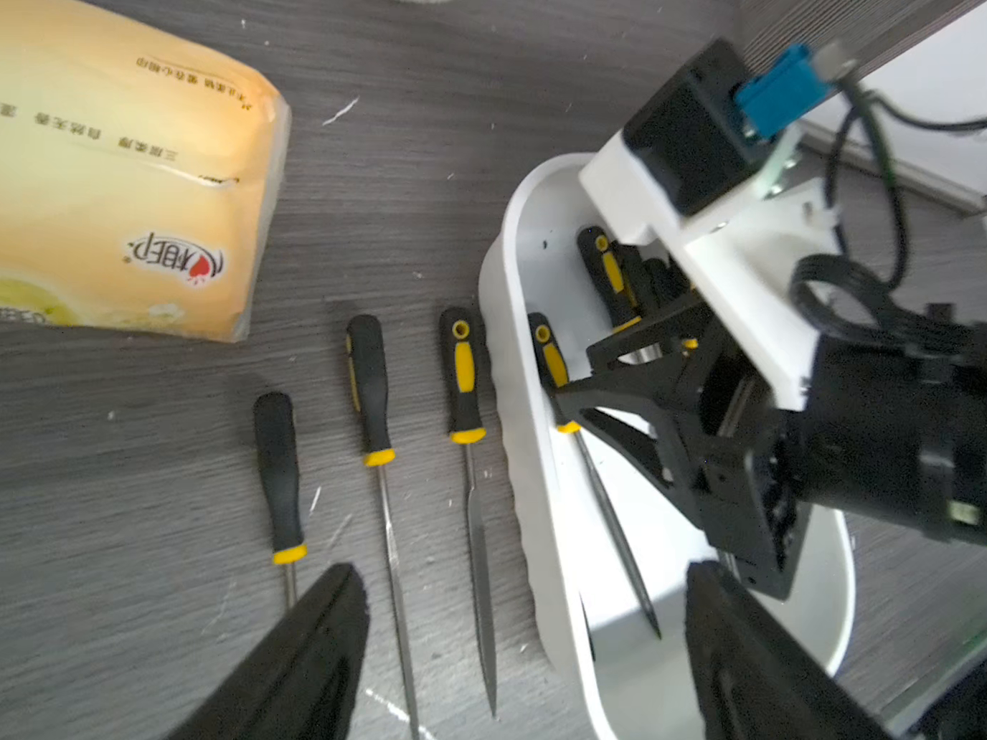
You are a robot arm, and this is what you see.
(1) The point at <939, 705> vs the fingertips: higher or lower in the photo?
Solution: lower
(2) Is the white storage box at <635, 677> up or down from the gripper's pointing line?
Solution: down
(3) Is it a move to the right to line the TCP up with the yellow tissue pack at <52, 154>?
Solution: nope
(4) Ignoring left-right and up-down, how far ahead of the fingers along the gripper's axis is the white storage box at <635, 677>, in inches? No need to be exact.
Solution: 3 in
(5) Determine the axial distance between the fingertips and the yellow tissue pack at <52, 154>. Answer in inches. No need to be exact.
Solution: 4 in
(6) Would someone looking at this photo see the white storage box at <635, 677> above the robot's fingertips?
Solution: nope
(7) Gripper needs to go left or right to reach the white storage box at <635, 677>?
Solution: right
